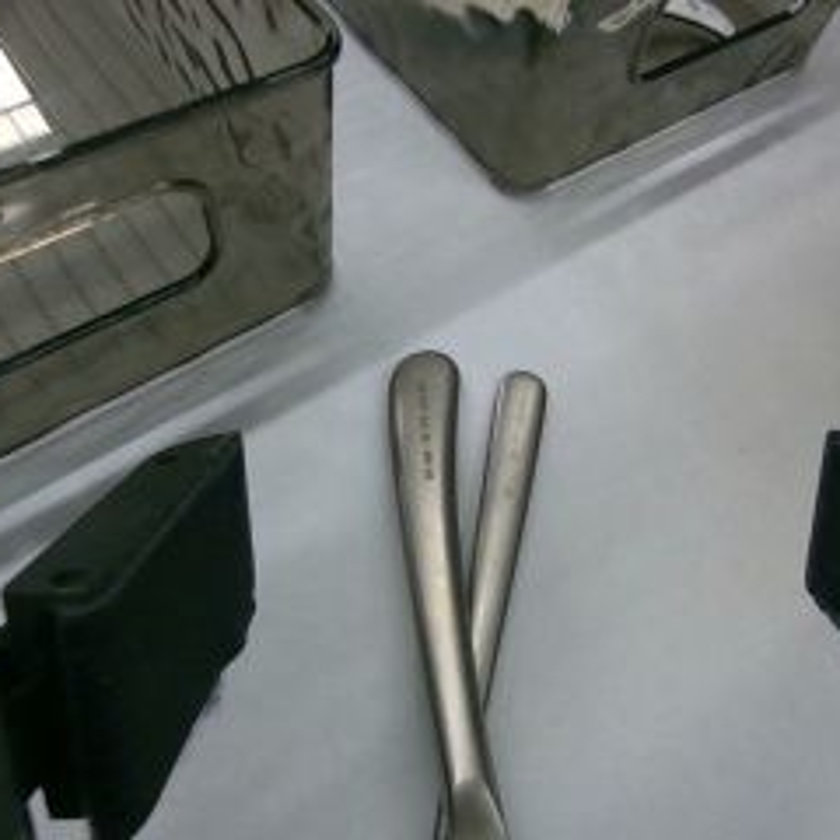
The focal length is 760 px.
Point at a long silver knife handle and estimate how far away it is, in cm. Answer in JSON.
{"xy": [516, 428], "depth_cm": 19.8}
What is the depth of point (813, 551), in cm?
9.7
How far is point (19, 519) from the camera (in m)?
0.171
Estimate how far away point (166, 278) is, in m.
0.201
